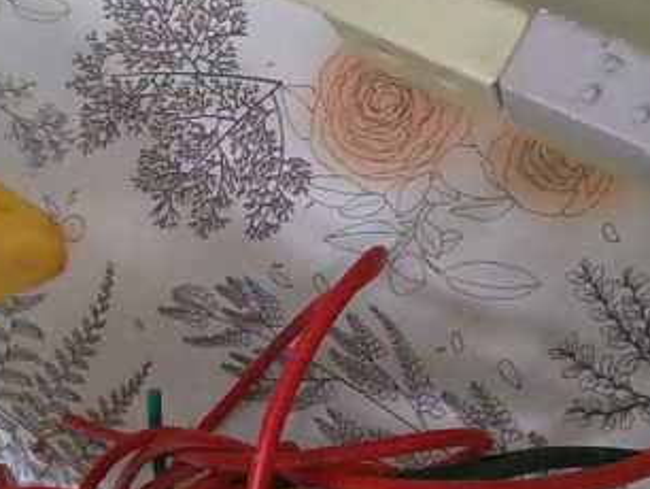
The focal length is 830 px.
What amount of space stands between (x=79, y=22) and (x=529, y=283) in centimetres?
14.3

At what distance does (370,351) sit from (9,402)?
0.324ft

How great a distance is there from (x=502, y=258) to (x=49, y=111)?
0.131 metres

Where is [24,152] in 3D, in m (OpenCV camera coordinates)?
(-0.084, -0.026, 0.230)

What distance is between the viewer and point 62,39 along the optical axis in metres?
0.232

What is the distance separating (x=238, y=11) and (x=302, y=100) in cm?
3.2

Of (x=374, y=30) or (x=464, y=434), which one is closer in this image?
(x=374, y=30)

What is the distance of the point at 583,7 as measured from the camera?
182 millimetres

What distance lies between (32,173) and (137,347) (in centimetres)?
6.0

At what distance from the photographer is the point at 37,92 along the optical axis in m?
0.232

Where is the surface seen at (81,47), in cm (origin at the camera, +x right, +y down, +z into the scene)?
(-6.8, -5.5, 23.0)

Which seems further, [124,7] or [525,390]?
[124,7]

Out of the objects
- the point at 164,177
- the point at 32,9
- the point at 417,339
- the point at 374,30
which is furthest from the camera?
the point at 32,9

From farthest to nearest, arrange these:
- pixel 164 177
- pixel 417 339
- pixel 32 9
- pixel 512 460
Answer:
pixel 32 9 > pixel 164 177 > pixel 417 339 > pixel 512 460

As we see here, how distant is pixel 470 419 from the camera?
7.08 inches

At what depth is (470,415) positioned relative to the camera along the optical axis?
18.0cm

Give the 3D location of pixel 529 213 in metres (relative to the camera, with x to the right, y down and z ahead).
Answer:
(0.045, -0.007, 0.183)

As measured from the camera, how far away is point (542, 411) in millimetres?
176

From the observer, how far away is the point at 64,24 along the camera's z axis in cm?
23.3

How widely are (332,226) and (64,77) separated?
9.2 cm

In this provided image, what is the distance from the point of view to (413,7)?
0.352 feet

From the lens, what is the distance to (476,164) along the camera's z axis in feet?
0.620

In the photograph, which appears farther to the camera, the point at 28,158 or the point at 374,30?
the point at 28,158
